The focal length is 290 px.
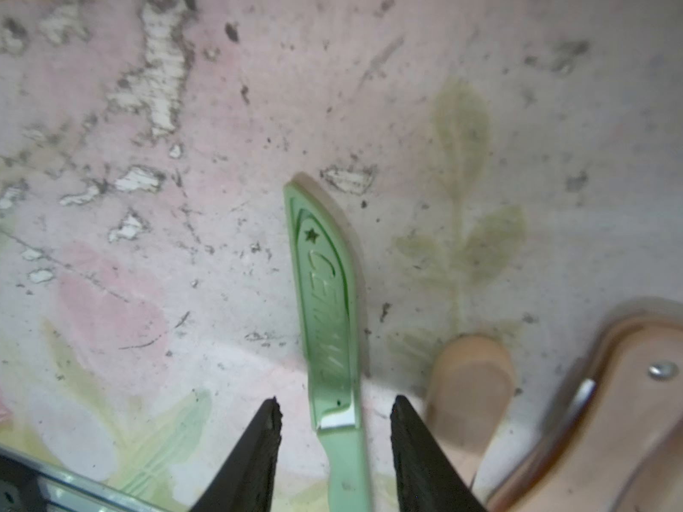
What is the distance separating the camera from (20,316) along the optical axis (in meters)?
0.132

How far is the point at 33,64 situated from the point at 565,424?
0.199 meters

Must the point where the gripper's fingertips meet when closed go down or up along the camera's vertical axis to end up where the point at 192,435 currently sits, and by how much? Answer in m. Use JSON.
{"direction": "down", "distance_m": 0.033}

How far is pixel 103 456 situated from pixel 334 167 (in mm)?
206

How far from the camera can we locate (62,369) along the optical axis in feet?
0.459

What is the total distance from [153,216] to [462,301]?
107 millimetres

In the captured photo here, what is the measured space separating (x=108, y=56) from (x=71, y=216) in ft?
0.190

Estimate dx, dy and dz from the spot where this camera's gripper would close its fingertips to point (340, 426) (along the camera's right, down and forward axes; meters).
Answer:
(0.002, 0.010, 0.013)

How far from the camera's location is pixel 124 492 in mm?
172

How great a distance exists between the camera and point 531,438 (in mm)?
104

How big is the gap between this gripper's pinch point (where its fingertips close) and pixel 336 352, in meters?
0.019

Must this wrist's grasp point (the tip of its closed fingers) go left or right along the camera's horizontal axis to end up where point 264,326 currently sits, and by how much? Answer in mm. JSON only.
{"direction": "left", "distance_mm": 26}

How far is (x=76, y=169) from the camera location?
9.7 centimetres

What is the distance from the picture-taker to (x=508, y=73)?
0.220 ft

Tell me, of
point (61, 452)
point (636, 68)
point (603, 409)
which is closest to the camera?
point (636, 68)

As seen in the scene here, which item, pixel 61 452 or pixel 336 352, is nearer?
pixel 336 352

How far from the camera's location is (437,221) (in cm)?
8.2

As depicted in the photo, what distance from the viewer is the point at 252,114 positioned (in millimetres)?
80

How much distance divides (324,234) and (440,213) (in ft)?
0.109

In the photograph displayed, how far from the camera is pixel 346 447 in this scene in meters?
0.111

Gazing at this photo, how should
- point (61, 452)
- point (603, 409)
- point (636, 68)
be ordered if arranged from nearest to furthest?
point (636, 68), point (603, 409), point (61, 452)

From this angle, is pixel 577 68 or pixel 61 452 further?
pixel 61 452

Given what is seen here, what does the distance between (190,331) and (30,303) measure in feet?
0.272

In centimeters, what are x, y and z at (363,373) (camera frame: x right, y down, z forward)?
(0.8, 4.0, 10.6)

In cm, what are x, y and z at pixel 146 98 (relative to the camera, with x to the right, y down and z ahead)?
(-5.9, -4.4, 8.4)

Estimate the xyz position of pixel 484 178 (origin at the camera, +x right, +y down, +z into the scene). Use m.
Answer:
(0.037, -0.019, 0.076)
